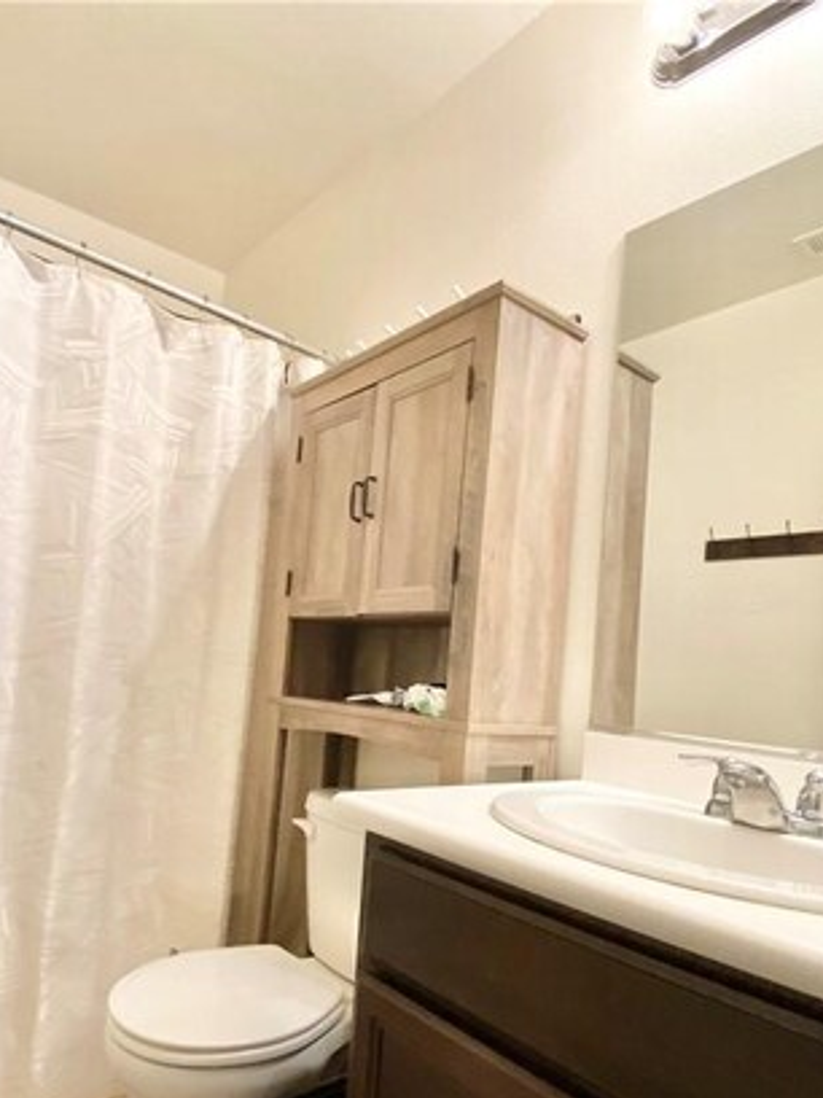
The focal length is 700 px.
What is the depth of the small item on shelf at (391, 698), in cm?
131.4
